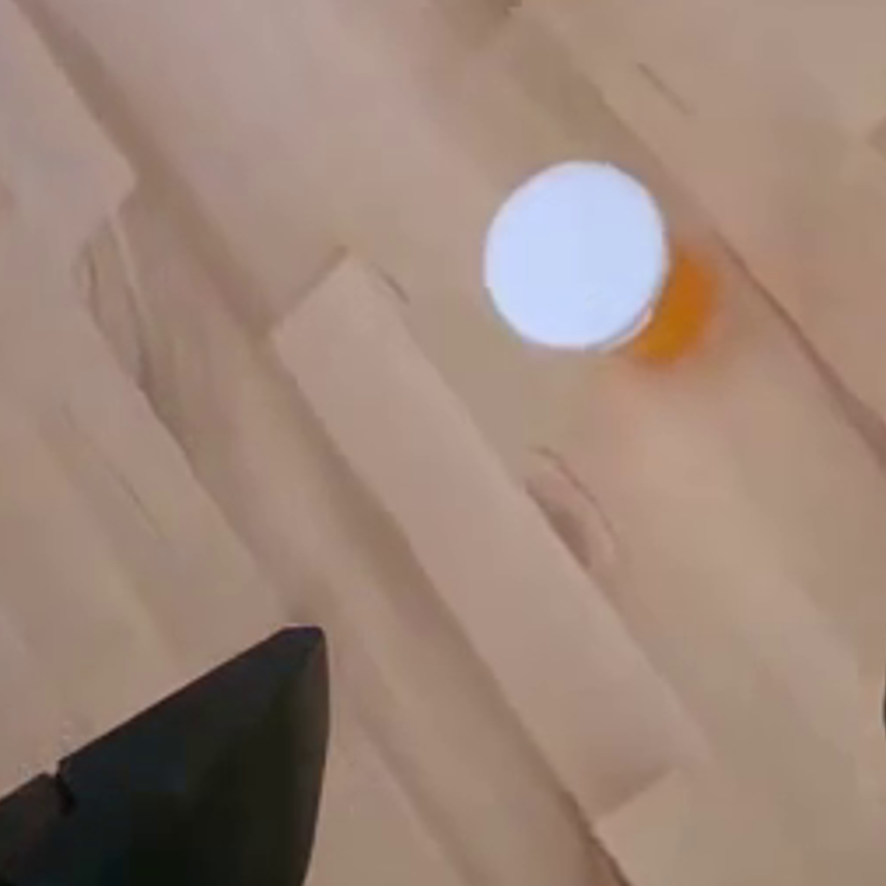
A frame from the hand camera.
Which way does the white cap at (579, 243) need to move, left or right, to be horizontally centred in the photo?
left
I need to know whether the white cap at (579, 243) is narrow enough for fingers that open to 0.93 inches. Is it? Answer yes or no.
No
